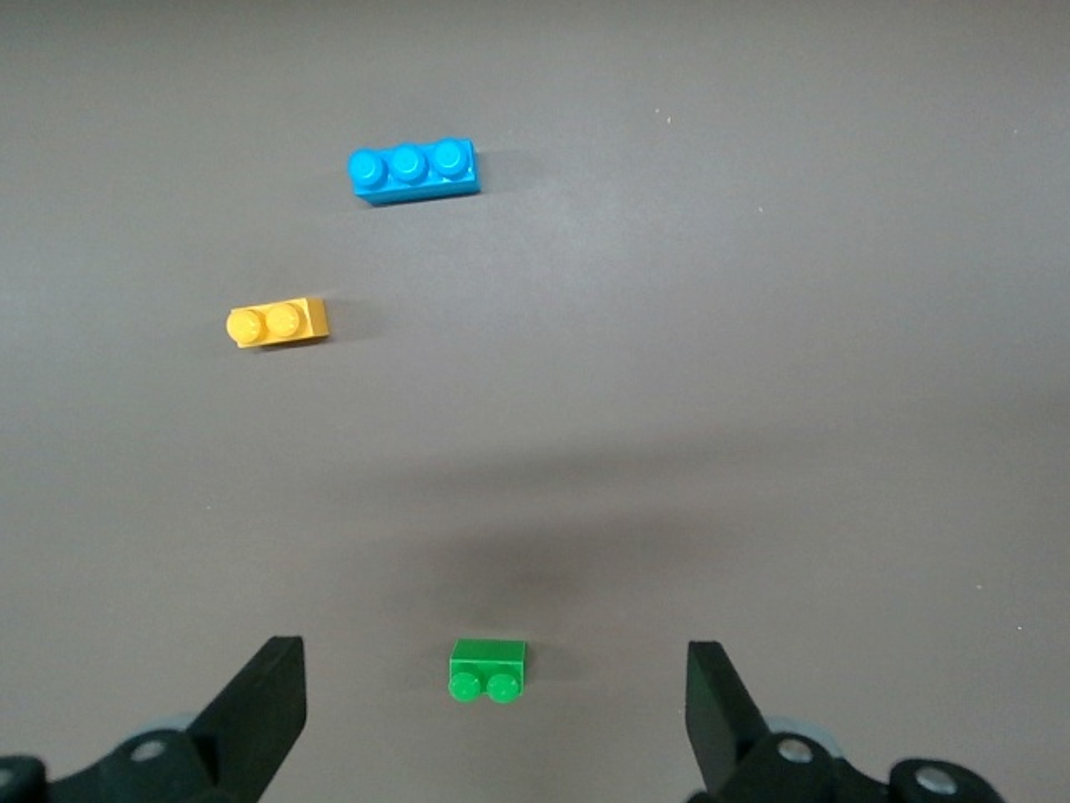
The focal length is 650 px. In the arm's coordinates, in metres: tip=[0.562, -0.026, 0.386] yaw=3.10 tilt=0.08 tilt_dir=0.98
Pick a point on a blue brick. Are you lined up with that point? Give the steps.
Blue brick: pixel (398, 174)
Spot straight below the gripper: (547, 410)
Offset right in the image ≈ -0.106 m
Offset up in the image ≈ 0.186 m
Image right, in the arm's axes = (cos(yaw), sin(yaw)) = (cos(3.10), sin(3.10)) = (-0.999, 0.042)
Image up, in the arm's axes = (-sin(yaw), cos(yaw)) = (-0.042, -0.999)
Move = offset right × image right + offset up × image up = -0.106 × (-0.999, 0.042) + 0.186 × (-0.042, -0.999) = (0.098, -0.190) m
New position = tip + move = (0.562, -0.026) + (0.098, -0.190) = (0.660, -0.216) m
Length of the move = √(0.098² + (-0.190)²) = 0.214 m
Lined up (within 0.02 m)? 0.214 ≥ 0.02, so no
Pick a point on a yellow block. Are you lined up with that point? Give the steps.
Yellow block: pixel (298, 318)
Spot straight below the gripper: (547, 410)
Offset right in the image ≈ -0.190 m
Offset up in the image ≈ 0.081 m
Image right, in the arm's axes = (cos(yaw), sin(yaw)) = (cos(3.10), sin(3.10)) = (-0.999, 0.042)
Image up, in the arm's axes = (-sin(yaw), cos(yaw)) = (-0.042, -0.999)
Move = offset right × image right + offset up × image up = -0.190 × (-0.999, 0.042) + 0.081 × (-0.042, -0.999) = (0.186, -0.089) m
New position = tip + move = (0.562, -0.026) + (0.186, -0.089) = (0.748, -0.115) m
Length of the move = √(0.186² + (-0.089)²) = 0.206 m
Lined up (within 0.02 m)? 0.206 ≥ 0.02, so no
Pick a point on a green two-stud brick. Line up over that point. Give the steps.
Green two-stud brick: pixel (485, 668)
Spot straight below the gripper: (547, 410)
Offset right in the image ≈ -0.053 m
Offset up in the image ≈ -0.210 m
Image right, in the arm's axes = (cos(yaw), sin(yaw)) = (cos(3.10), sin(3.10)) = (-0.999, 0.042)
Image up, in the arm's axes = (-sin(yaw), cos(yaw)) = (-0.042, -0.999)
Move = offset right × image right + offset up × image up = -0.053 × (-0.999, 0.042) + (-0.210) × (-0.042, -0.999) = (0.062, 0.208) m
New position = tip + move = (0.562, -0.026) + (0.062, 0.208) = (0.624, 0.182) m
Length of the move = √(0.062² + 0.208²) = 0.217 m
Lined up already (within 0.02 m)? 0.217 ≥ 0.02, so no
